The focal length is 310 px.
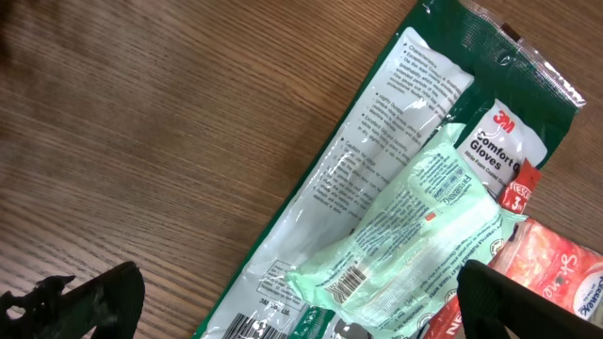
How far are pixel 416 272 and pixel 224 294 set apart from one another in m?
0.11

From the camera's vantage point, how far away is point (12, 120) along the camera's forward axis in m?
0.17

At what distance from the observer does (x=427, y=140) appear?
184 millimetres

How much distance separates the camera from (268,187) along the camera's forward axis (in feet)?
0.63

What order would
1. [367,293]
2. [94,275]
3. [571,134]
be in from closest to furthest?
[367,293]
[94,275]
[571,134]

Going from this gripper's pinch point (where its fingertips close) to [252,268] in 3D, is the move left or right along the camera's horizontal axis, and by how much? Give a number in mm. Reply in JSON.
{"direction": "left", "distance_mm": 28}

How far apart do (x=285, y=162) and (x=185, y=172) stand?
0.200 ft

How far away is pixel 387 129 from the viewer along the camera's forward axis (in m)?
0.18

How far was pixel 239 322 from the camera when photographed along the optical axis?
17.7 centimetres

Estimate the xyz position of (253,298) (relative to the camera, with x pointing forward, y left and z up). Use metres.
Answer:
(0.178, 0.029, -0.075)

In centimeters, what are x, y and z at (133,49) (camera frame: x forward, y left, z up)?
(17.4, 9.7, 6.9)

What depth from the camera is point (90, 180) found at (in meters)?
0.18

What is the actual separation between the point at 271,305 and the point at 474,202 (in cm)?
12.8

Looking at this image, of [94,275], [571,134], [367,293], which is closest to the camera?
[367,293]

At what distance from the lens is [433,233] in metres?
0.16

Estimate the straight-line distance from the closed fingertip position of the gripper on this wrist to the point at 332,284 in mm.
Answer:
72

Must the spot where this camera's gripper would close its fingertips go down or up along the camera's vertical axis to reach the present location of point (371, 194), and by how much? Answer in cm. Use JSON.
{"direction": "up", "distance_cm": 1.9}

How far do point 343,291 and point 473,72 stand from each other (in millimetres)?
152

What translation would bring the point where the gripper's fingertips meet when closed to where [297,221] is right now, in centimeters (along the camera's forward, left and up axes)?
(8.2, 0.2, 0.4)

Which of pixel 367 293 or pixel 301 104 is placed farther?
pixel 301 104

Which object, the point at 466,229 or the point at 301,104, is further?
the point at 301,104

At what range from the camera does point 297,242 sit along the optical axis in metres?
0.18

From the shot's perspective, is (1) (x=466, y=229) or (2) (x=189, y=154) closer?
(1) (x=466, y=229)

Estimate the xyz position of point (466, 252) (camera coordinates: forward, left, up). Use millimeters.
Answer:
(164, -89, -45)

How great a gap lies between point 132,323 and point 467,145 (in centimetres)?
19.3

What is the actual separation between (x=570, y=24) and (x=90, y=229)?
0.34 m

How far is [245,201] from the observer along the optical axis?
0.19 meters
